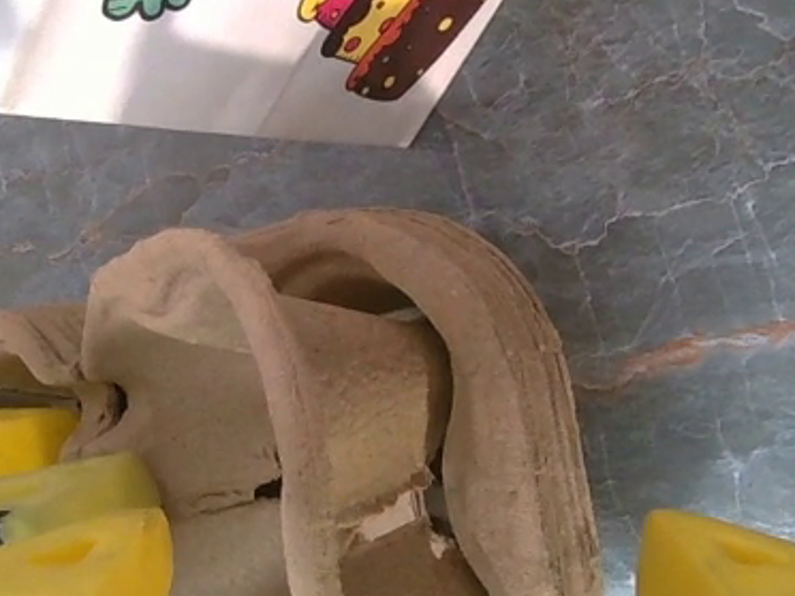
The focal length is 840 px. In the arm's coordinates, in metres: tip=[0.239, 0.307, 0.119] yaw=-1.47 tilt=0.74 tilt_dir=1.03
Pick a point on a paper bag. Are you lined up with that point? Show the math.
Paper bag: at (535, 468)
Where the gripper would land if lowered vertically: (691, 391)
Offset right in the image ≈ -0.006 m
Offset up in the image ≈ -0.002 m
Image right, in the arm's axes = (cos(yaw), sin(yaw)) = (cos(-1.47), sin(-1.47)) = (0.101, -0.995)
Image up, in the arm's axes = (-sin(yaw), cos(yaw)) = (0.995, 0.101)
Move = offset right × image right + offset up × image up = -0.006 × (0.101, -0.995) + (-0.002) × (0.995, 0.101) = (-0.003, 0.006) m
Goal = tip + move = (0.239, 0.307) + (-0.003, 0.006) = (0.236, 0.313) m
Length of the move = √((-0.003)² + 0.006²) = 0.007 m
Lined up (within 0.02 m)? 0.007 < 0.02, so yes
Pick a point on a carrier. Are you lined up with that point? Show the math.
Carrier: at (353, 436)
Where the gripper would land if lowered vertically: (691, 391)
Offset right in the image ≈ -0.024 m
Offset up in the image ≈ 0.005 m, after correcting for the viewing angle (in raw pixels, the point is below the landing spot)
Image right, in the arm's axes = (cos(yaw), sin(yaw)) = (cos(-1.47), sin(-1.47)) = (0.101, -0.995)
Image up, in the arm's axes = (-sin(yaw), cos(yaw)) = (0.995, 0.101)
Move = offset right × image right + offset up × image up = -0.024 × (0.101, -0.995) + 0.005 × (0.995, 0.101) = (0.003, 0.024) m
Goal = tip + move = (0.239, 0.307) + (0.003, 0.024) = (0.242, 0.331) m
Length of the move = √(0.003² + 0.024²) = 0.024 m
Lined up (within 0.02 m)? 0.024 ≥ 0.02, so no
